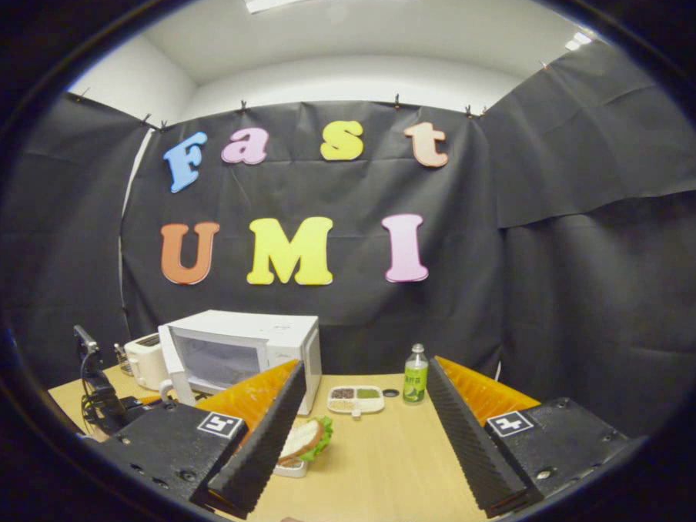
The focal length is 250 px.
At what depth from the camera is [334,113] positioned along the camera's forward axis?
1.012 meters

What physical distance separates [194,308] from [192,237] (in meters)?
0.351

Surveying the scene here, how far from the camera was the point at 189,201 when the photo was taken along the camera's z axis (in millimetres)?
929

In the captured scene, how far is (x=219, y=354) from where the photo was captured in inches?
29.43

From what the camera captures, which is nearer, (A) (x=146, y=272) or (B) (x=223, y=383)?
(B) (x=223, y=383)

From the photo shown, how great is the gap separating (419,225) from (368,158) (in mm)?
403

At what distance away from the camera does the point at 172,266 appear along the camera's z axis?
89.4cm

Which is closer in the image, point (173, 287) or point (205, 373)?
point (205, 373)

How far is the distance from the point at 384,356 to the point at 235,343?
603 millimetres

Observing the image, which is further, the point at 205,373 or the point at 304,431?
the point at 205,373

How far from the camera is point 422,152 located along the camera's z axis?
0.977m

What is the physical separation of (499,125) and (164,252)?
165.6 cm

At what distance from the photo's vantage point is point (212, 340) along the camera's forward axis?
536 millimetres

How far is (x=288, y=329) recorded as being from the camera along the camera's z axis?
0.632 m

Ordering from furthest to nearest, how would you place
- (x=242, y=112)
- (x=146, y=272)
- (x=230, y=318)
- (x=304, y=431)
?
(x=242, y=112), (x=146, y=272), (x=230, y=318), (x=304, y=431)

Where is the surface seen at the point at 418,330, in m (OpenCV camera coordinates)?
(0.278, 0.313, 0.917)

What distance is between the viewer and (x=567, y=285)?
0.522m

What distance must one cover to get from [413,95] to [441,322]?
1319mm

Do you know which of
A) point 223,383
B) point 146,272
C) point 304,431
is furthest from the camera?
point 146,272

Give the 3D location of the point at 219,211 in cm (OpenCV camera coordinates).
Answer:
(-56.9, -25.1, 97.3)

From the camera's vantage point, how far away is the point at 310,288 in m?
0.966

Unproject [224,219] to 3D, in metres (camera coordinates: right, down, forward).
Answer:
(-0.543, -0.210, 0.976)

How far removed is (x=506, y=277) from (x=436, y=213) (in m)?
0.414
